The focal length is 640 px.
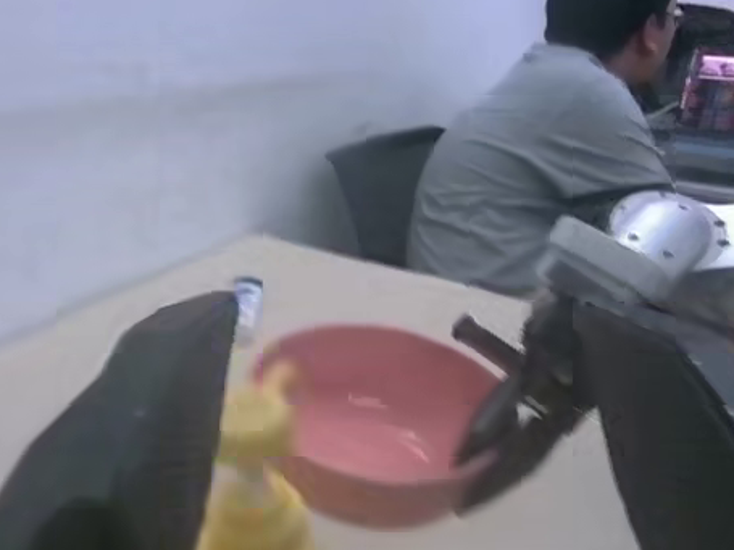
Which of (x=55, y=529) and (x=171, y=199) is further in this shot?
(x=171, y=199)

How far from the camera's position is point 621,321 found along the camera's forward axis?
0.286 feet

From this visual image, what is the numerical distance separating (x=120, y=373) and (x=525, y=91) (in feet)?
3.359

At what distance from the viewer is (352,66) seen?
3.510ft

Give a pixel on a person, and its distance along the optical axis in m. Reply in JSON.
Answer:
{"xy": [546, 165], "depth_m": 0.986}

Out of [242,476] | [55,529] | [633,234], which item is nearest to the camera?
[55,529]

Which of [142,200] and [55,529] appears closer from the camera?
[55,529]

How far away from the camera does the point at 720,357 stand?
7.5cm

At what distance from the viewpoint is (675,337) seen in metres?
0.079

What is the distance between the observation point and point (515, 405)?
0.290 m

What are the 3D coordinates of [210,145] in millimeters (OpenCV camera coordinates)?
(-214, -177, 870)

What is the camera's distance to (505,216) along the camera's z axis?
1031 mm

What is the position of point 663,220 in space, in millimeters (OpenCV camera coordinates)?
(146, -27, 311)

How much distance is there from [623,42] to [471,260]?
0.428 metres

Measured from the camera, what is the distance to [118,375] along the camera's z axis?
73 millimetres

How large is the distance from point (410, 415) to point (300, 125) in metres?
0.730

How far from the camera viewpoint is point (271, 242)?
3.297 ft

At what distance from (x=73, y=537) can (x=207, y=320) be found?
34mm
